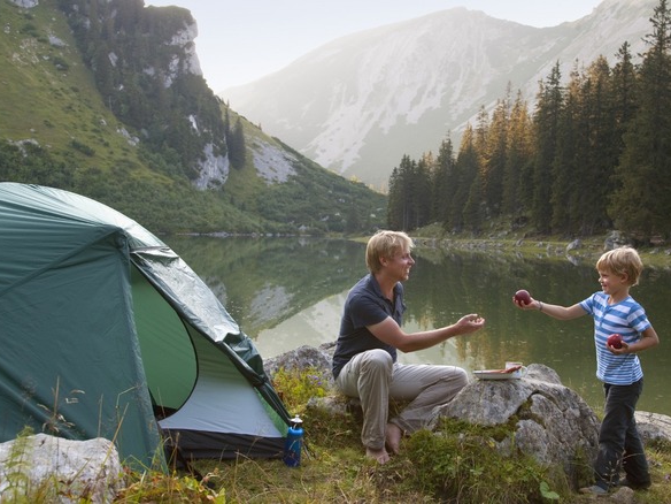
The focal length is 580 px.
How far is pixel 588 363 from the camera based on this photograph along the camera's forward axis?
38.9 feet

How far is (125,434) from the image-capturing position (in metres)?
4.40

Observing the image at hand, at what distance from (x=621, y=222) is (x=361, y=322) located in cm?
3894

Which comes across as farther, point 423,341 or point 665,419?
point 665,419

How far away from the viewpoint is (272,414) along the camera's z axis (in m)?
5.45

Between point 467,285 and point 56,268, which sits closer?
point 56,268

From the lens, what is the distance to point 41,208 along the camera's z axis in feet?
15.6

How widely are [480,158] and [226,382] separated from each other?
66885 millimetres

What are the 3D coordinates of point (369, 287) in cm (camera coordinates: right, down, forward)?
(30, 30, 499)

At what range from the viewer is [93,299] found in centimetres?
458

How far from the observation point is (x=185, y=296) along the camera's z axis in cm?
553

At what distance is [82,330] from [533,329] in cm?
1331

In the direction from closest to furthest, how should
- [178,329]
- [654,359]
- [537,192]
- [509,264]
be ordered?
[178,329], [654,359], [509,264], [537,192]

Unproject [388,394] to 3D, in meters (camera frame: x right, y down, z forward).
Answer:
(0.48, 1.26, 5.09)

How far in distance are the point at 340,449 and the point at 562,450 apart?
6.31ft

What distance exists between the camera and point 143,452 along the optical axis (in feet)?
14.5

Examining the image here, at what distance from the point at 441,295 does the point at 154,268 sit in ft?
59.7

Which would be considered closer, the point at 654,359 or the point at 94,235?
the point at 94,235

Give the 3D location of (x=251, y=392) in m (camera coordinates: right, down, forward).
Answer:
(-0.79, 1.33, 5.50)

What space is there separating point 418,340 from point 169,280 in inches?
95.0

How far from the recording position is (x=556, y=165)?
4749 cm

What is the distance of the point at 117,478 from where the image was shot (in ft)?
11.2

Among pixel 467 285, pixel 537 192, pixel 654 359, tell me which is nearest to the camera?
pixel 654 359
